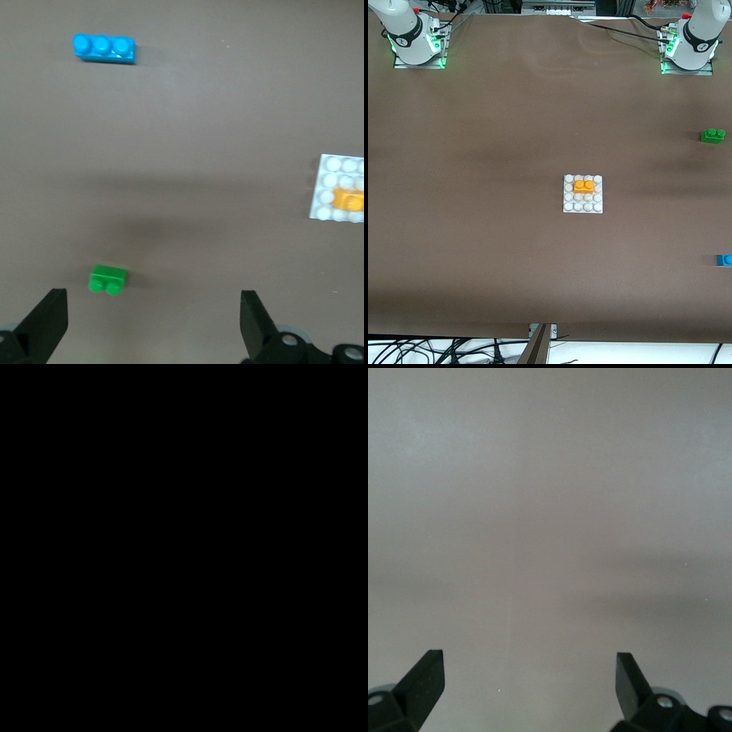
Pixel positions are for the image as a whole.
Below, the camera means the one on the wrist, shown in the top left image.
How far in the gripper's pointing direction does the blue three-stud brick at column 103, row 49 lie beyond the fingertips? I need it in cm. 31.7 centimetres.
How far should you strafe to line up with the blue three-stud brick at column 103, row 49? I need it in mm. 100 millimetres left.
